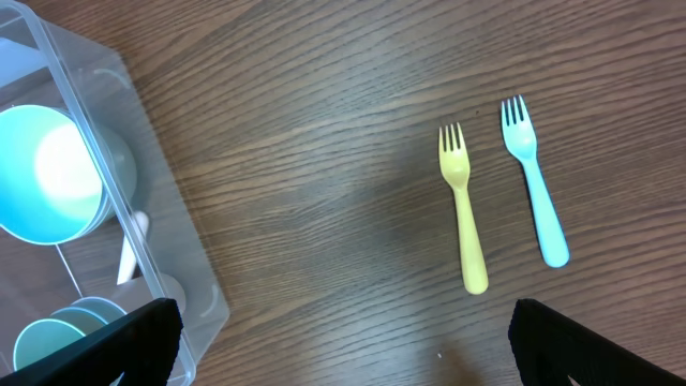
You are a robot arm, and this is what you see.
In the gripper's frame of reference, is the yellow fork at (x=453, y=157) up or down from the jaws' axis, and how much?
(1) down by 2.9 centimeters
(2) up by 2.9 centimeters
1

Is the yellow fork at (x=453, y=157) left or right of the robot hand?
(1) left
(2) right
2

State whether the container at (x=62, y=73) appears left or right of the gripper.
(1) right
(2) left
2

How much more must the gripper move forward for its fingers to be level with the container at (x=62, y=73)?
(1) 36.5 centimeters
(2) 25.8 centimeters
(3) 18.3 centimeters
3

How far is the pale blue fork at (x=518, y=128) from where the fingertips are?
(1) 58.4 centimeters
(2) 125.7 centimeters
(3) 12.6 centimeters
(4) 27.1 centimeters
4

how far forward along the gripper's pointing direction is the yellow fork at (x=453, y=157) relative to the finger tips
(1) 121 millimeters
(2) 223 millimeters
2

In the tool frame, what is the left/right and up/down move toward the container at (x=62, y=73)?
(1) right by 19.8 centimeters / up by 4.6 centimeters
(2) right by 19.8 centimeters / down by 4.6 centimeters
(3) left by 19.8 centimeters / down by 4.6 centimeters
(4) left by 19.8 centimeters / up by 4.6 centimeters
4

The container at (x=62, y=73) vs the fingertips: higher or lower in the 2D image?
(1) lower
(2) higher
2

